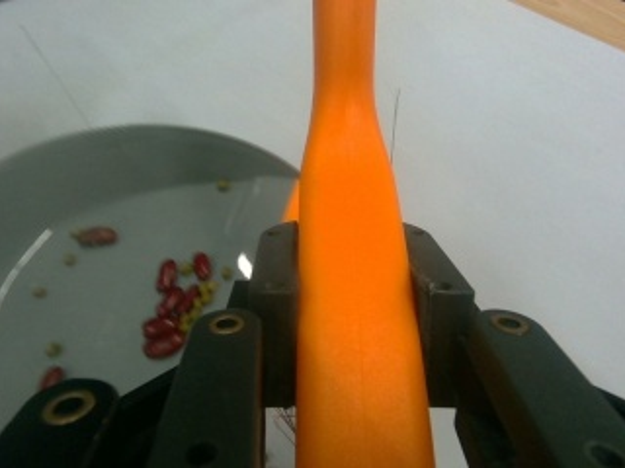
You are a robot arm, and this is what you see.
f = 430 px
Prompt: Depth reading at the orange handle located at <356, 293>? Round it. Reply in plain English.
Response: Roughly 8 cm from the viewpoint.

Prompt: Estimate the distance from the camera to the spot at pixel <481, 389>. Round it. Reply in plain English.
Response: Its depth is about 7 cm.

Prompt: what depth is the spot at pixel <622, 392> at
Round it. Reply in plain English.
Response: Around 16 cm.

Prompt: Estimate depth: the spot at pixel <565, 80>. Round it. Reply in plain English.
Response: Approximately 26 cm.

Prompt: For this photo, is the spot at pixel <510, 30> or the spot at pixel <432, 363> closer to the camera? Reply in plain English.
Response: The closer one is the spot at pixel <432, 363>.

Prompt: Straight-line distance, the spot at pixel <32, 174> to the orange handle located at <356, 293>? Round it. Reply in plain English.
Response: My estimate is 18 cm.

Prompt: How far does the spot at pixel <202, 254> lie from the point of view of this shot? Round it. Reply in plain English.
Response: Somewhere near 20 cm.

